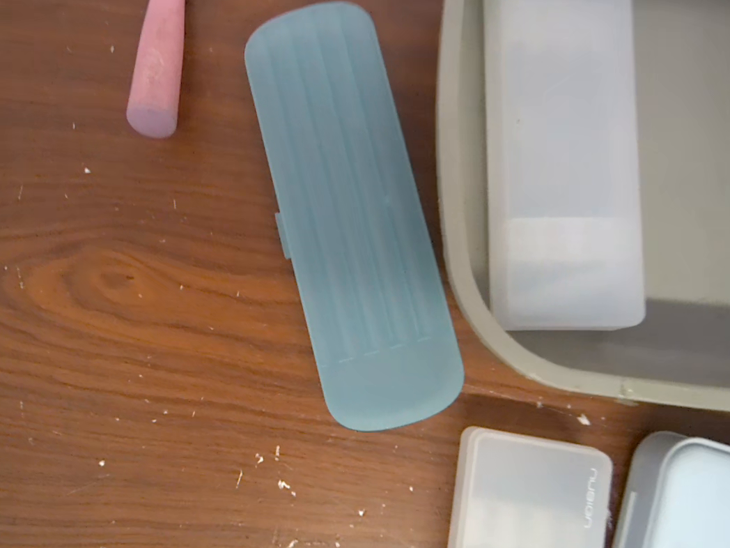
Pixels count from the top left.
Q: Distance of the surface at (626, 50) from the lens? In centimetres, please.
A: Approx. 27.0 cm.
Q: Distance of the surface at (13, 520) from the lens? In centimetres, please.
A: Approx. 23.7 cm.
Q: Distance of the surface at (540, 123) from the lens? In centimetres, please.
A: Approx. 26.2 cm.
Q: Distance of the surface at (0, 149) from the lens? In centimetres, please.
A: Approx. 26.3 cm.
Q: Distance of the surface at (373, 493) from the lens? In centimetres, please.
A: Approx. 26.1 cm.
Q: Distance of the surface at (431, 284) from the lens? In centimetres, please.
A: Approx. 25.9 cm.
Q: I'd like to know the distance between the surface at (373, 493) and the surface at (53, 346). In centimetres, please.
A: Approx. 20.1 cm.
Q: Let me know the depth of the surface at (53, 346). In centimetres, please.
A: Approx. 25.1 cm.
